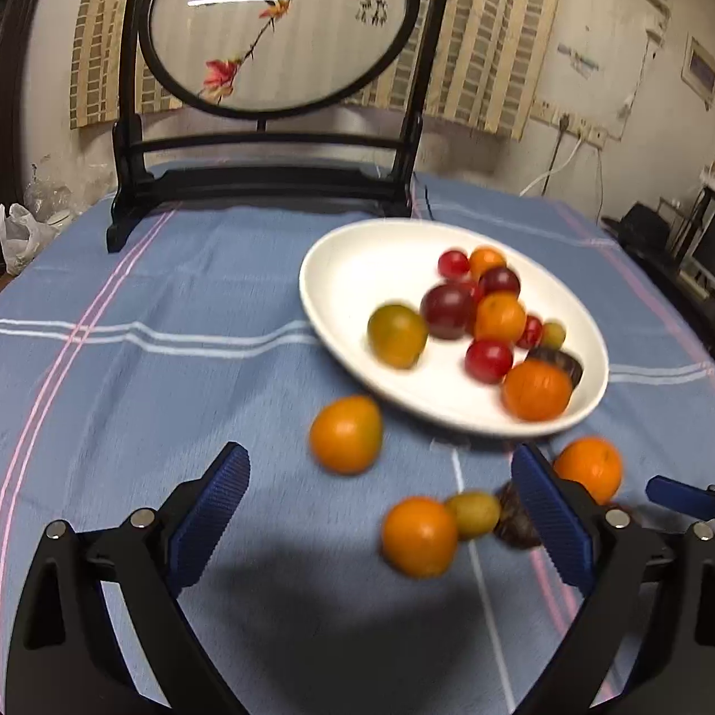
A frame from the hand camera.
the small smooth orange round fruit at pixel <345, 433>_width (millimetres):
37
camera-to-white plate distance (millimetres):
299
